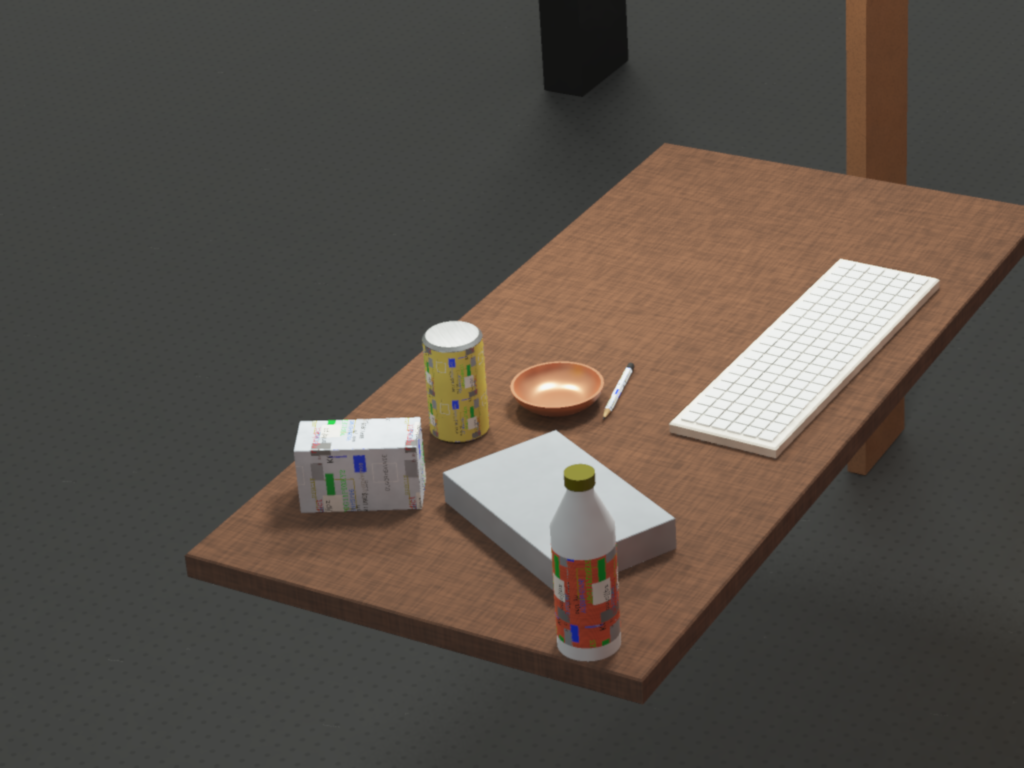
Q: Give me the difference in range between the spot at column 997, row 307 and the box seen at column 360, row 465, the first being farther. Say it as you would aloud.
A: one hundred ninety-eight centimetres
Q: Along the viewing direction, how far away is the spot at column 90, row 709? Say it as you would aloud.
A: three hundred ninety-seven centimetres
Q: Length of the straight line joining the can seen at column 456, row 382 and the spot at column 748, row 359? Say it as you would aloud.
A: thirty-six centimetres
Q: How far into the scene is the pencil seen at column 618, row 389, counting from the camera? Say it as you would aloud.
A: three hundred eight centimetres
Q: What's the distance from my viewpoint to the can seen at column 456, row 382? Say it as you would aloud.
A: two hundred ninety-seven centimetres
